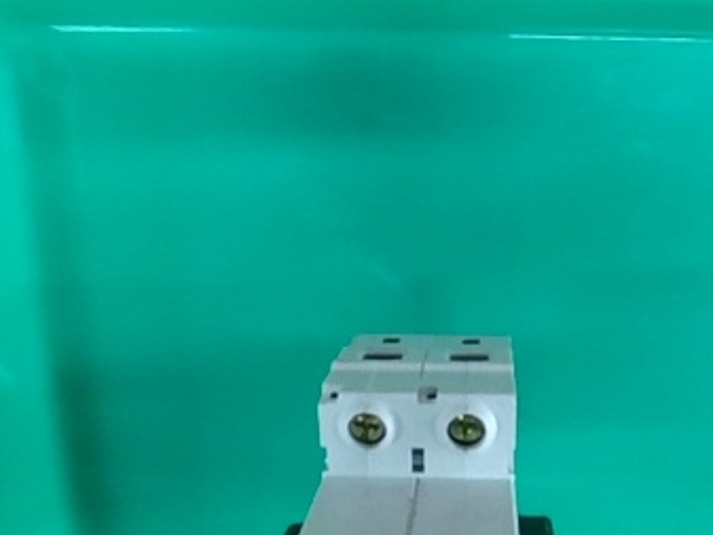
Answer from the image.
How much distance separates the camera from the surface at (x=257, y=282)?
I'd estimate 257mm.
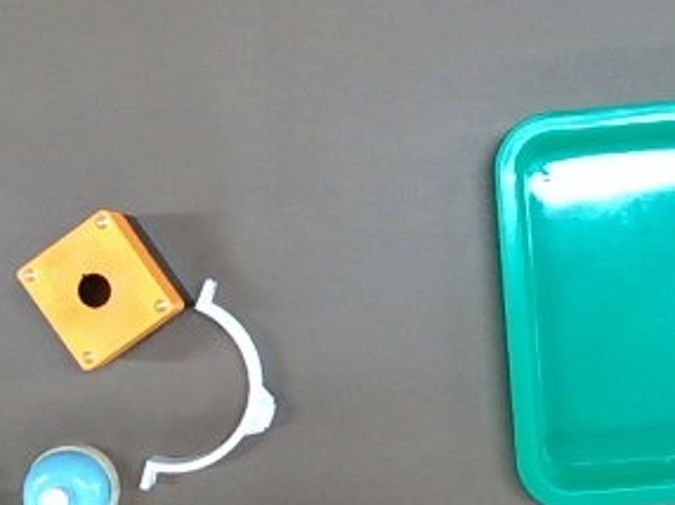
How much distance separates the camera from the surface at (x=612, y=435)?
I'd estimate 616mm.
